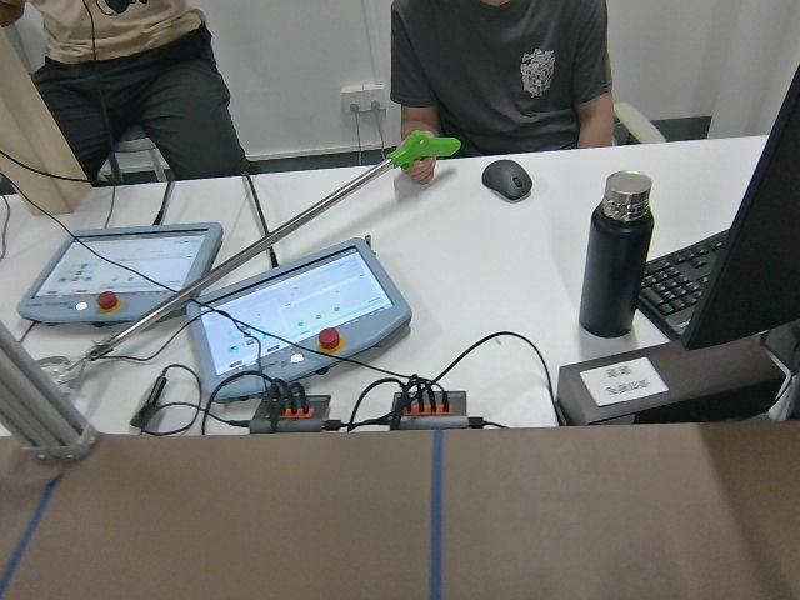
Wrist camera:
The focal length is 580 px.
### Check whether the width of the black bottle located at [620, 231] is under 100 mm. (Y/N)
Y

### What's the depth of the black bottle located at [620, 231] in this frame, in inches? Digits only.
25.6

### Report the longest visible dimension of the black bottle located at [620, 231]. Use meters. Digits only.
0.213

